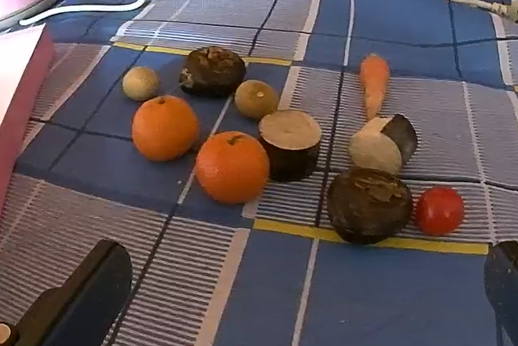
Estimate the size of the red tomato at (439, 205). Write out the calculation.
Actual size ≈ 2.5 cm
Endpoints: (439, 186), (439, 235)
Apparent size = 235 - 186 = 49 px
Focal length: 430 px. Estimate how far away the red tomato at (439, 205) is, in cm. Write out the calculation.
Distance = focal length · actual size / apparent size = 430 · 2.5 / 49 = 21.9 cm
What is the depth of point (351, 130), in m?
0.28
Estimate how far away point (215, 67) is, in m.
0.30
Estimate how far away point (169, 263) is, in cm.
19.8
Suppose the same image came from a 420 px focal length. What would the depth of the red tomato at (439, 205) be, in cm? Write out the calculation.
Distance = focal length · actual size / apparent size = 420 · 2.5 / 49 = 21.4 cm
